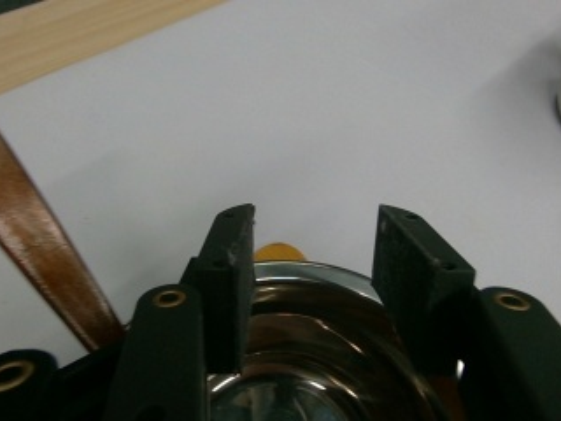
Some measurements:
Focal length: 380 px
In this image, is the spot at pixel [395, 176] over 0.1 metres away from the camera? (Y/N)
Y.

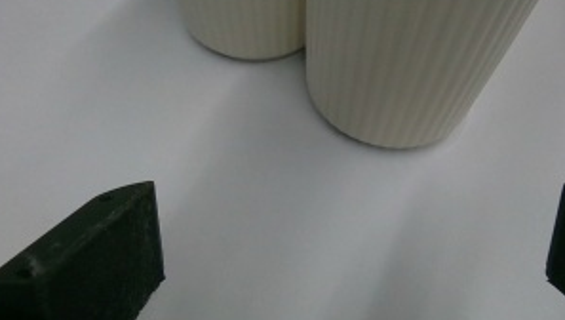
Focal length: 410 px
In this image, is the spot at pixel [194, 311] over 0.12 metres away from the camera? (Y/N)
Y.

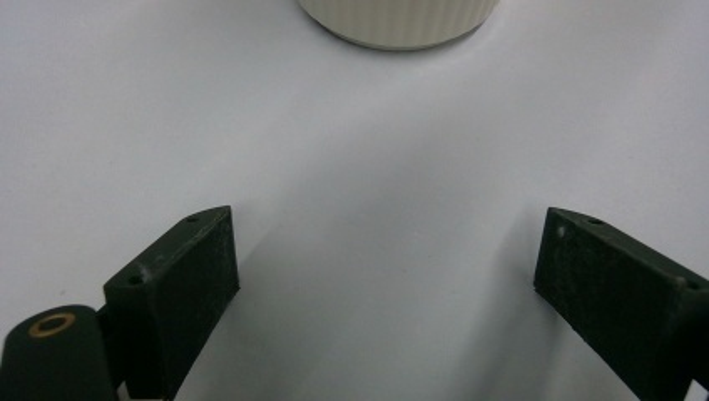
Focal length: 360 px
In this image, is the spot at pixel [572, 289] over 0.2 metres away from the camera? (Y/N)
N.

